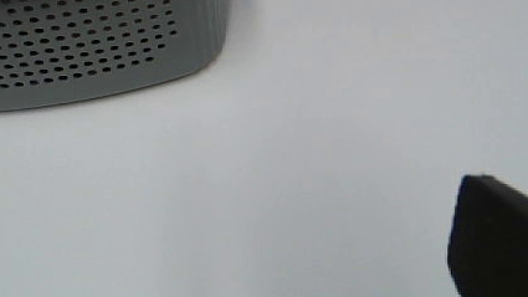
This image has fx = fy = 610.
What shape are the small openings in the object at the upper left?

The openings are small ovals.

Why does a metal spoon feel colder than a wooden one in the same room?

Metal conducts heat away from your hand faster than wood does.

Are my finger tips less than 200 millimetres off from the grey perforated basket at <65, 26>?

nope

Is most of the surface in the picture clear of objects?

Yes, most of the surface is empty.

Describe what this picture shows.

A pale, mostly bare surface is seen with part of a grey container full of small holes at the upper left and a dark, blurry shape at the lower right edge.

